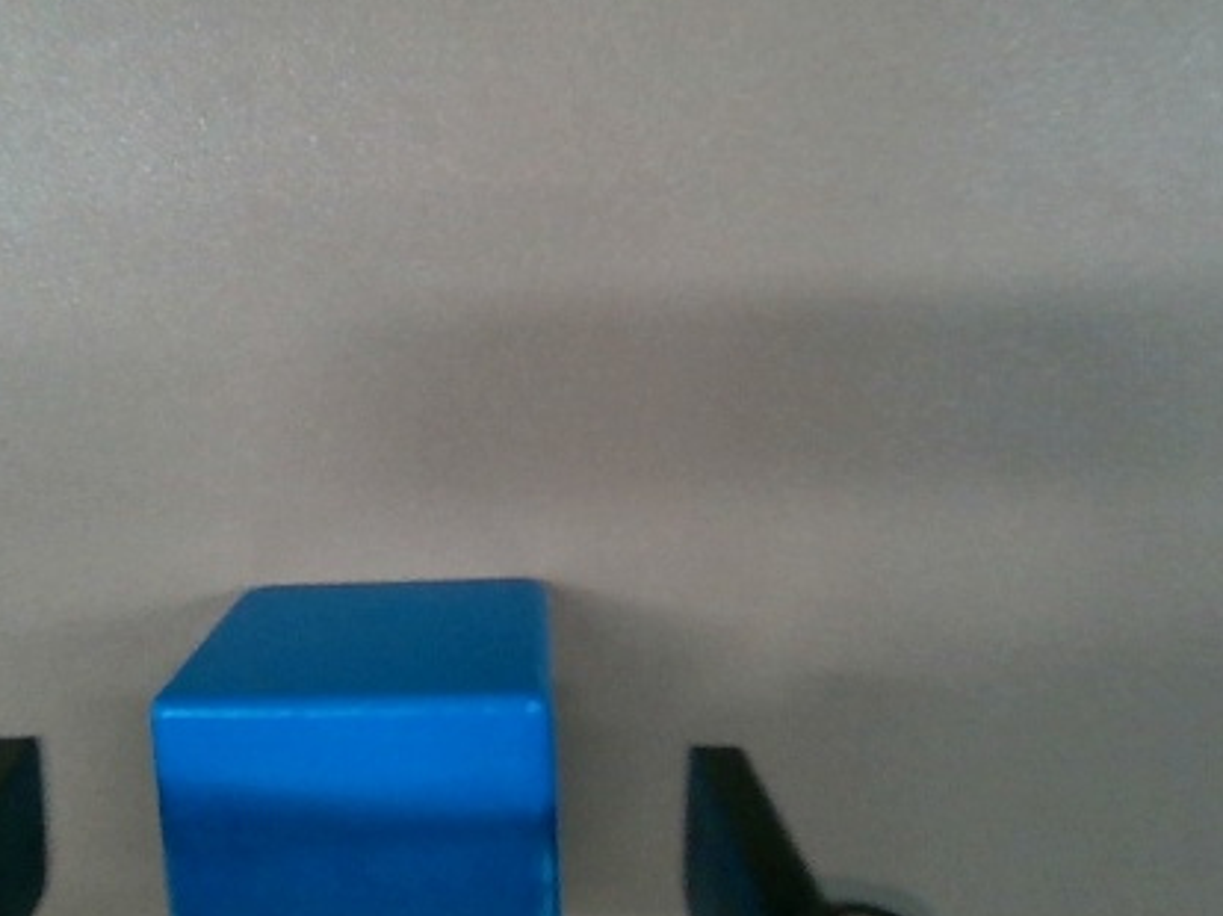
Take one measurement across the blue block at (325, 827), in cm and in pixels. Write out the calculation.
True size ≈ 4.7 cm
Edges: (164, 833), (554, 820)
Size in pixels = sqrt((554 - 164)^2 + (833 - 820)^2) = 390 px
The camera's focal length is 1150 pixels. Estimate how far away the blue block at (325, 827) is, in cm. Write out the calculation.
Distance from the camera = focal length * true size / size in pixels = 1150 * 4.7 / 390 = 13.9 cm
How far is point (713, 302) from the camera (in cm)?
17.8
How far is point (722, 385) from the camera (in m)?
0.179
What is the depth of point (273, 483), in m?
0.186
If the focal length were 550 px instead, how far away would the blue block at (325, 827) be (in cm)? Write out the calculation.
Distance from the camera = focal length * true size / size in pixels = 550 * 4.7 / 390 = 6.6 cm
